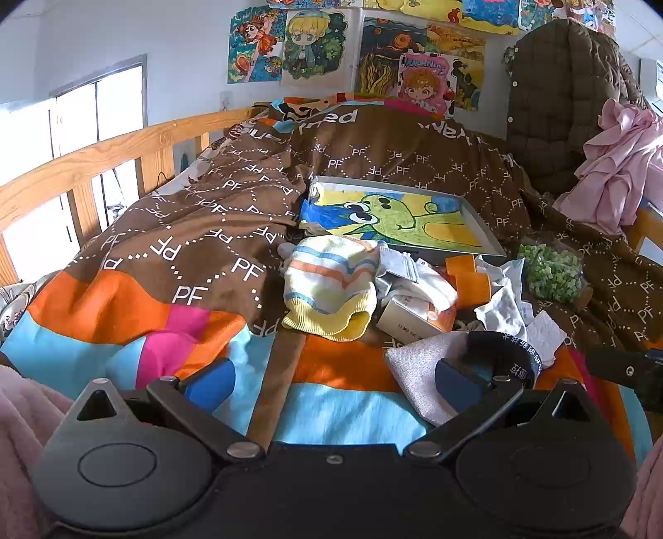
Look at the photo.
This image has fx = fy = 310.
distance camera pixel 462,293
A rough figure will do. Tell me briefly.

Around 335 mm.

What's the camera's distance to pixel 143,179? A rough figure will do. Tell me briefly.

Approximately 515 mm.

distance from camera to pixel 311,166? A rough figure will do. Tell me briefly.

681 mm or so.

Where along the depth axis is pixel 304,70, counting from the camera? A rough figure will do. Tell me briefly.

It's about 1062 mm away.

